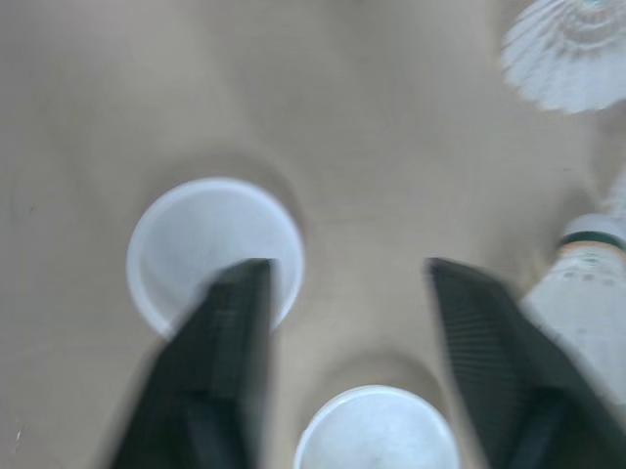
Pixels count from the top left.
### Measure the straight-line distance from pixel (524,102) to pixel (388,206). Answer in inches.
around 3.8in

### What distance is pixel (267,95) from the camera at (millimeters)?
around 177mm

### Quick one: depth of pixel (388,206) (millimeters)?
around 180mm

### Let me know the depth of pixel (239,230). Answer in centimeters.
around 16.4cm

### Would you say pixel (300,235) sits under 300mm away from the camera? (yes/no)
yes

